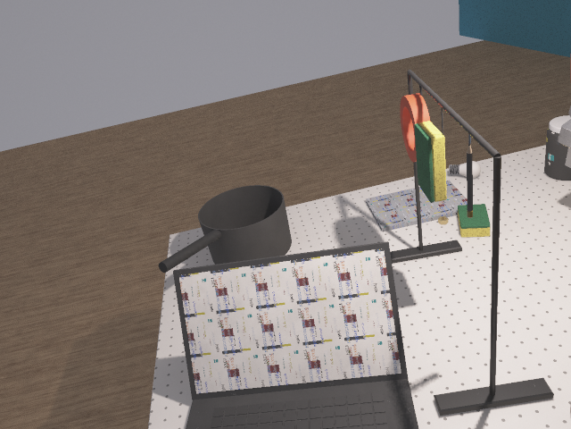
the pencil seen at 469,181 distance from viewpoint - 64.5 centimetres.
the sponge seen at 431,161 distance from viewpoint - 74.9 centimetres.
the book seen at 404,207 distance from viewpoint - 120.8 centimetres.
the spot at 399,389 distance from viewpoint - 75.9 centimetres.
